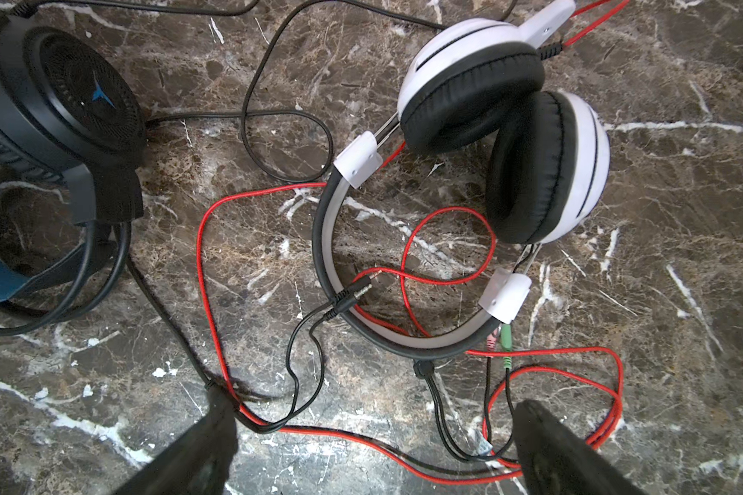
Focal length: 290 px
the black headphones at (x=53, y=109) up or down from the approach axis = Up.
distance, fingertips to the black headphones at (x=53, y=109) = 25 cm.
